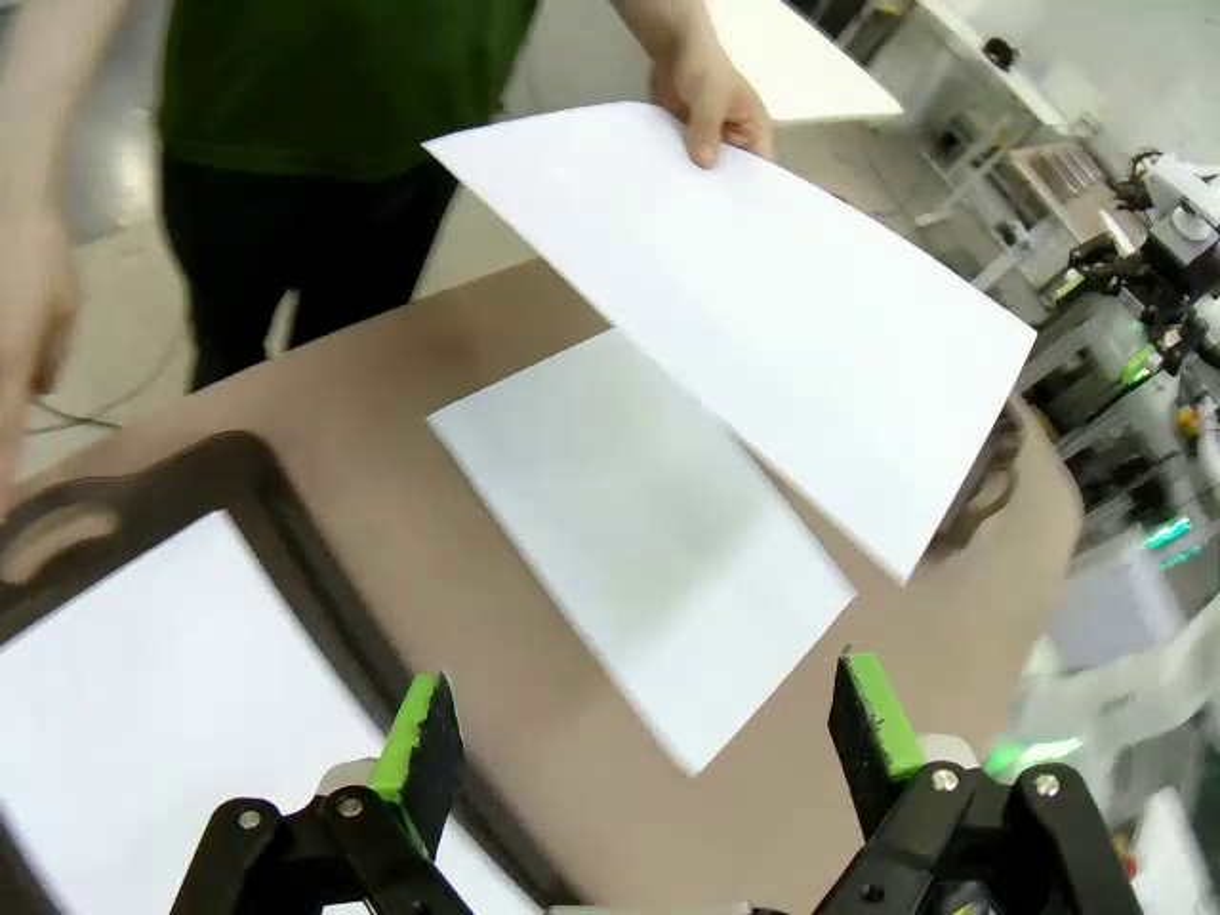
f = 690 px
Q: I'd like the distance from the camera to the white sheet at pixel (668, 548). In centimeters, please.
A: 48.2 centimeters
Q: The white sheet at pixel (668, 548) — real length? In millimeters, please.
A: 292 millimeters
